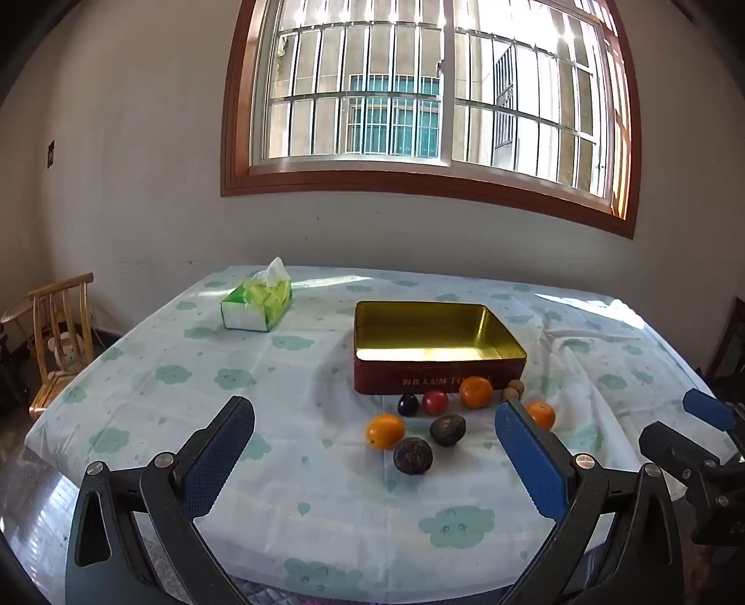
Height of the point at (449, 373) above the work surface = 2.5 centimeters.
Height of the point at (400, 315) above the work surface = 2.3 centimeters.
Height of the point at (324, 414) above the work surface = 0.0 centimeters.
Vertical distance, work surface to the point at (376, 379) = 2.0 centimeters.
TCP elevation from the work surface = 15.6 centimeters.
